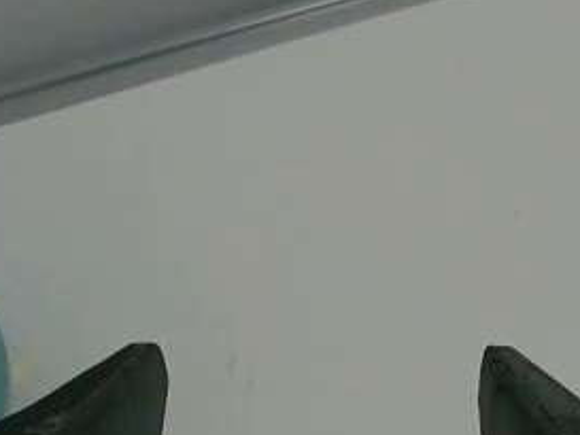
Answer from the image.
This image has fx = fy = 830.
How far does the camera sit from the spot at pixel (98,73)? A rough figure will do.
Around 24 inches.
How far is the spot at pixel (525,378) from where the picture was taken? A rough figure will do.
Depth: 5 inches.
What distance is the spot at pixel (98,416) from the camera at? A rough figure will do.
I'd say 5 inches.
